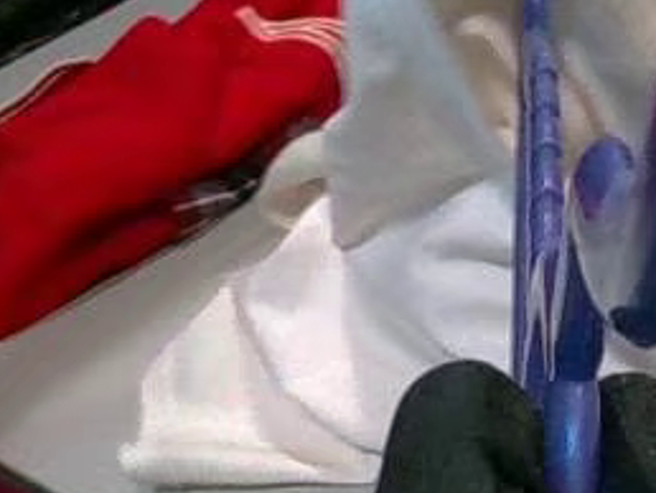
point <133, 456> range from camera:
33.4 centimetres
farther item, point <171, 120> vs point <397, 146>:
point <171, 120>
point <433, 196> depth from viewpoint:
27.5 centimetres
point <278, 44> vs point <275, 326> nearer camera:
point <275, 326>
